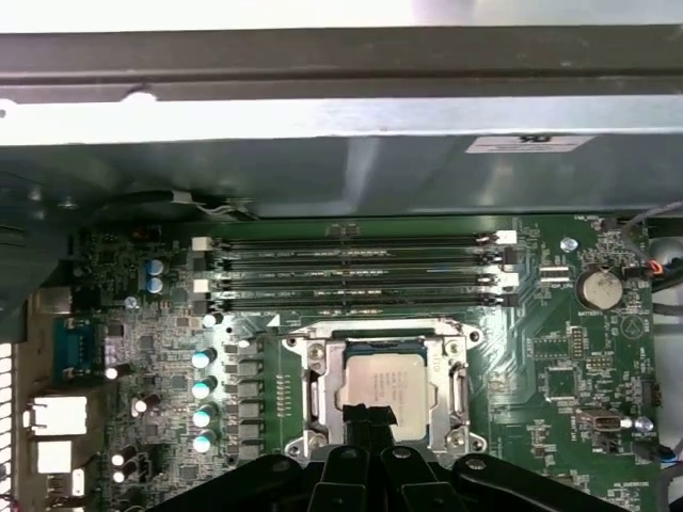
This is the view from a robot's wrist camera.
In this picture, how far from the camera is the green motherboard at <576, 364> in meters? Roughly is fine. Just the number.
0.22
Can you tell how far pixel <610, 51> is from the camera in meters? Roughly is fine. Just the number.
0.07
Estimate the camera's range to the coin battery at <598, 286>. Give it in meters. Roughly is fine. Just the number.
0.21
Depth reading at pixel <189, 246> in meters? Roughly is fine. Just the number.
0.22
distance camera the cpu cover at <321, 389>
Give it in meters. Roughly is fine. Just the number.
0.21
Guess how far pixel <282, 213> is from the lens. Give it in meters. Roughly is fine. Just the number.
0.22
What's the range from the camera to pixel <551, 300> in meters? Roughly is fine. Just the number.
0.22
how far away is pixel <367, 37> from pixel <478, 414>
Give it in meters. Roughly is fine. Just the number.
0.20
